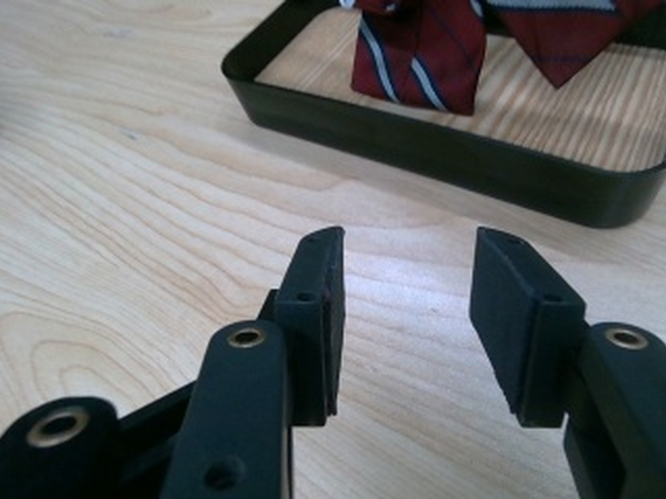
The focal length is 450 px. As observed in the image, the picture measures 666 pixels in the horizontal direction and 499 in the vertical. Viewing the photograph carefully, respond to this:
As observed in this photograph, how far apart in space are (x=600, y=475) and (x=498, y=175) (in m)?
0.120

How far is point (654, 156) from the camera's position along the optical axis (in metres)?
0.155

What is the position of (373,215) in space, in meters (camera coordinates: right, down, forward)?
(0.017, -0.014, 0.187)

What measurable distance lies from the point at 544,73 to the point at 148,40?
27.2 centimetres

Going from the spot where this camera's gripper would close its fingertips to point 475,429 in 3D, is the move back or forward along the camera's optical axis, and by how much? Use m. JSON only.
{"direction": "forward", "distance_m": 0.021}

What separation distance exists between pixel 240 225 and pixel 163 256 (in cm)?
3.6

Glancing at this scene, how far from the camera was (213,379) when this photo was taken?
6.3 centimetres

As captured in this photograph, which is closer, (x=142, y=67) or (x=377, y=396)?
(x=377, y=396)

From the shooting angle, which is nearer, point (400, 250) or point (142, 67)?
point (400, 250)

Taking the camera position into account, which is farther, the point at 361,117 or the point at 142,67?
the point at 142,67

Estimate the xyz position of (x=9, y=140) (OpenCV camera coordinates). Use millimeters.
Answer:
(-199, -68, 296)

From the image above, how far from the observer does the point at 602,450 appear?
6.2 centimetres

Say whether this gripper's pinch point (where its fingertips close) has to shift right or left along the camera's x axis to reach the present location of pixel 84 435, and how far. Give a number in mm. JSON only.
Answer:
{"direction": "left", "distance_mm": 48}

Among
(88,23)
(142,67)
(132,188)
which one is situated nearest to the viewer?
(132,188)

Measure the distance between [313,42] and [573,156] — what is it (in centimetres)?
15.5

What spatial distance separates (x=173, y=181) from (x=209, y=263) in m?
0.059

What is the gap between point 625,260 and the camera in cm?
14.7

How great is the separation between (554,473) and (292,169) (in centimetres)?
15.9

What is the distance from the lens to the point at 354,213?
0.190m

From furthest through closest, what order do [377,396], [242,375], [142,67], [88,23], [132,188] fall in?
1. [88,23]
2. [142,67]
3. [132,188]
4. [377,396]
5. [242,375]

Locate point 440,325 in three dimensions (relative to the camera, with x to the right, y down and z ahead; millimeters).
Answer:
(37, 26, 153)

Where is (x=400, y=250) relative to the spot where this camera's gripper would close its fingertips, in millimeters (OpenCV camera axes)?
(8, -6, 63)

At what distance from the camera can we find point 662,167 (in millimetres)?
129

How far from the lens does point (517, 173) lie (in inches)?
6.13

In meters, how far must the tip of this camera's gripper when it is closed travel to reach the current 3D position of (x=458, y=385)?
0.051

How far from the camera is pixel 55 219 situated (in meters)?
0.239

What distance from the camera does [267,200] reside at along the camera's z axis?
0.207 meters
